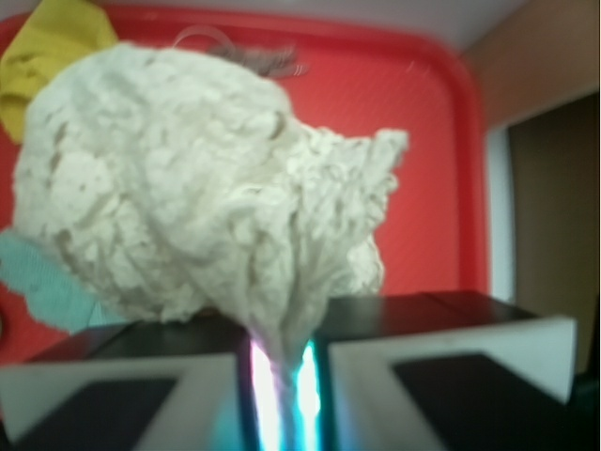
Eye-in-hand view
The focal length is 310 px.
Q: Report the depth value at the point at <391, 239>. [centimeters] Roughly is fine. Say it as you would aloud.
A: twenty-three centimetres
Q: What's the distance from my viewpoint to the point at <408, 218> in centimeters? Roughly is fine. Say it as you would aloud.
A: twenty-four centimetres
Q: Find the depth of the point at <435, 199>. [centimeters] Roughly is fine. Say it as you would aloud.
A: twenty-four centimetres
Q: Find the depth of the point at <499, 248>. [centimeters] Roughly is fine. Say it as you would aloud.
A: twenty-five centimetres
